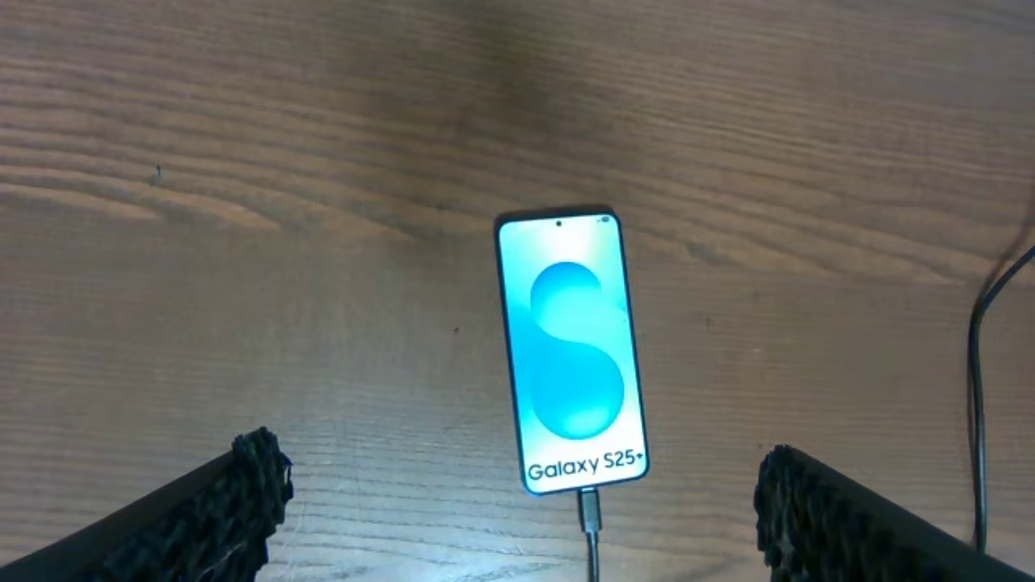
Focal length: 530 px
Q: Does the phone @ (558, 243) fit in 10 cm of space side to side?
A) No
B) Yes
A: B)
